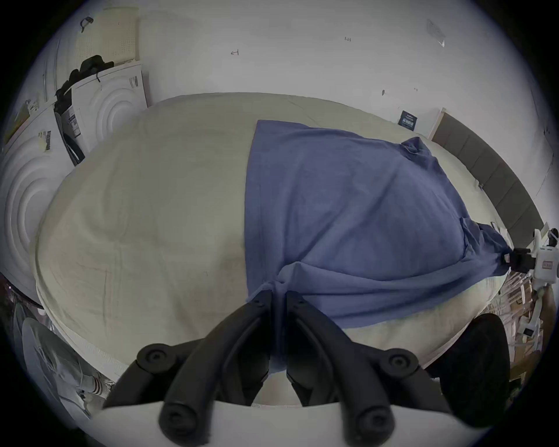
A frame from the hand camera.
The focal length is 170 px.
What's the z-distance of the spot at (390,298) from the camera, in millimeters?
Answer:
~147 mm
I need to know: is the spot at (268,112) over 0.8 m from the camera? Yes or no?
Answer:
No
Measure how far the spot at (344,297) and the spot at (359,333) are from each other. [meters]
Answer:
~0.047 m
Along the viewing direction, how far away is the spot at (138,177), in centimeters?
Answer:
~20.8 cm
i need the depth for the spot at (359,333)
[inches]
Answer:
~5.3 in
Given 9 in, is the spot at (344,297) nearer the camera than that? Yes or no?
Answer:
Yes
